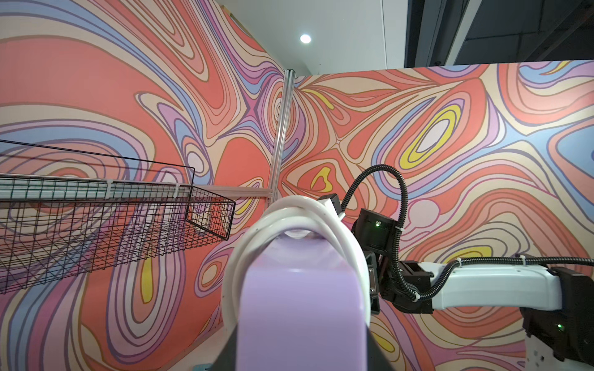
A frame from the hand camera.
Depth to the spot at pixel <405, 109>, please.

28.4 inches.

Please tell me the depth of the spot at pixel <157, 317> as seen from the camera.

The spot at pixel <157, 317> sits about 21.9 inches away.

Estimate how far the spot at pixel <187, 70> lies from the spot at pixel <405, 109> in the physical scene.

~27.1 inches

